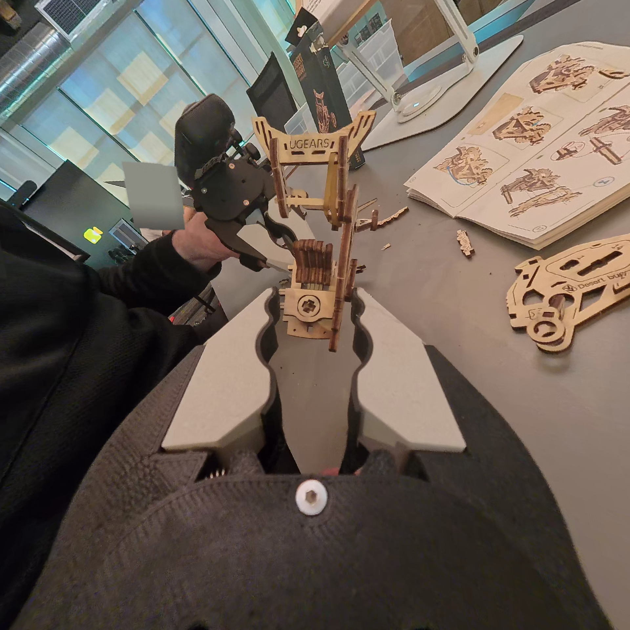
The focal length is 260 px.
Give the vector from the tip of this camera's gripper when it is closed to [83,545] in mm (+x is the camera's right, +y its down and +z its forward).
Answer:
(-41, 55, -106)

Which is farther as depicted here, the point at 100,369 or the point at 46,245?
the point at 46,245

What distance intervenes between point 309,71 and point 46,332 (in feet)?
1.560

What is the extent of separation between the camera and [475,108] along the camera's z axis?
316 millimetres

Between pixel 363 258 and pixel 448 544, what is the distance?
0.259m

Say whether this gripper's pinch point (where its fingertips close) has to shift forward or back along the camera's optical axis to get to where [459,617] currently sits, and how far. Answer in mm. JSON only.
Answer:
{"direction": "back", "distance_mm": 115}

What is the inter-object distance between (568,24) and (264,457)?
548mm

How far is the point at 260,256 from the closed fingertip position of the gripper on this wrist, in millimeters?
142

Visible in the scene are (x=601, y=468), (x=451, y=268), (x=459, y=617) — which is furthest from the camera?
(x=451, y=268)

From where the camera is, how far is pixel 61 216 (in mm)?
2934

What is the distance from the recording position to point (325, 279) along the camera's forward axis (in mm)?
147

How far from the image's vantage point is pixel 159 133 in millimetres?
4232

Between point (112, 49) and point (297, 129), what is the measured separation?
5.105 m

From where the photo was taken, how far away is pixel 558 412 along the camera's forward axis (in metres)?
0.113

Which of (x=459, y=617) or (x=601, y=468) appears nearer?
(x=459, y=617)

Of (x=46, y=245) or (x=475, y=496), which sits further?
(x=46, y=245)

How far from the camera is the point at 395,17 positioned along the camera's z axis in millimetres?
2749

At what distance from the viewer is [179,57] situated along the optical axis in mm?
4035

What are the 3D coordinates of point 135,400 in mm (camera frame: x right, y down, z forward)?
(-153, 73, 225)

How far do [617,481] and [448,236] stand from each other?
0.177 m

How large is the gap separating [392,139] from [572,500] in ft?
1.575

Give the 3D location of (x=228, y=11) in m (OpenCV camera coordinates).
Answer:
(-1.269, -4.446, 3.878)

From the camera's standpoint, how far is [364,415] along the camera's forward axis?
7.0 centimetres

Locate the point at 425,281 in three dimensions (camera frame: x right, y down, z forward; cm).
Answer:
(8.6, -2.6, 20.5)

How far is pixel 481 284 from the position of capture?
0.172 metres

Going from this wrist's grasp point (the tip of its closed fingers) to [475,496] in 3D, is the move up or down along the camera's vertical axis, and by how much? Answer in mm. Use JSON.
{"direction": "down", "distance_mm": 51}

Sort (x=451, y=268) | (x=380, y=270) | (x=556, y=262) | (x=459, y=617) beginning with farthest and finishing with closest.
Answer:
(x=380, y=270) > (x=451, y=268) > (x=556, y=262) > (x=459, y=617)
